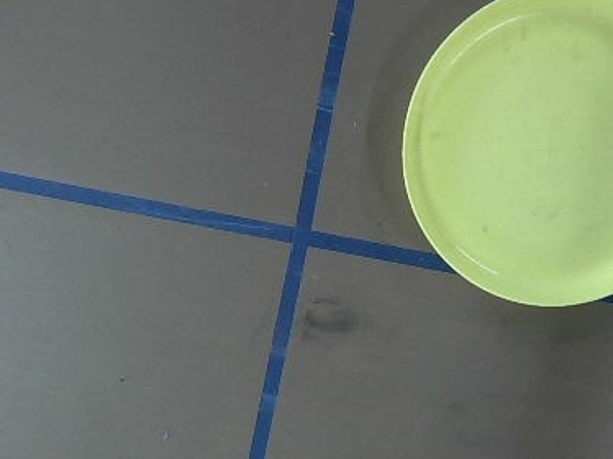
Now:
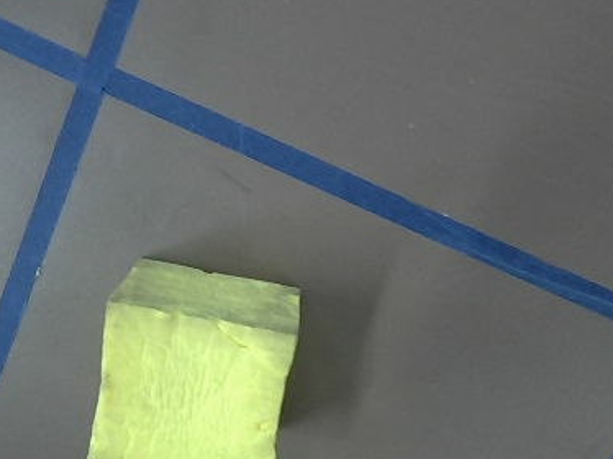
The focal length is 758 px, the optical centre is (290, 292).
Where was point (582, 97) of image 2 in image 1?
[182, 108]
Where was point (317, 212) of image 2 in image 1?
[49, 211]
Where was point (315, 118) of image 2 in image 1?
[33, 156]
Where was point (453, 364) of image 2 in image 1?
[159, 285]
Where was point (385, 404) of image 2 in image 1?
[126, 320]
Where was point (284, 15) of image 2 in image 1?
out of view
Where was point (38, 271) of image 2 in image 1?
out of view
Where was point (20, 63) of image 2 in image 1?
out of view
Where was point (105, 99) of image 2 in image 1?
out of view
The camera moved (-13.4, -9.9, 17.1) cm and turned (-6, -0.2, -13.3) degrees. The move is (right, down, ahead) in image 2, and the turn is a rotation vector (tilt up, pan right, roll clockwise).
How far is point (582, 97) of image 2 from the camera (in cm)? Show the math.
Same point in image 1: (182, 108)
Lens distortion: small
With the camera's turn undone = (182, 108) rotated by (6, 0.2, 13.3) degrees = (237, 2)
Shift in x = 237 − 582 = -345 px
Pixels from centre = 237 − 290 = -53 px
Depth = (focal length × move right − pixels from centre × move ahead) / shift = (758 × (-13.4) − (-53) × 17.1) / (-345) = (-10157.2 − (-906.3)) / (-345) = -9250.9 / (-345) = 26.8 cm
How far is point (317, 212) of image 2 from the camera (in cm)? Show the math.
Same point in image 1: (49, 211)
Lens distortion: small
With the camera's turn undone = (49, 211) rotated by (6, 0.2, 13.3) degrees = (82, 76)
Shift in x = 82 − 317 = -235 px
Pixels from centre = 82 − 290 = -208 px
Depth = (focal length × move right − pixels from centre × move ahead) / shift = (758 × (-13.4) − (-208) × 17.1) / (-235) = (-10157.2 − (-3556.8)) / (-235) = -6600.4 / (-235) = 28.1 cm
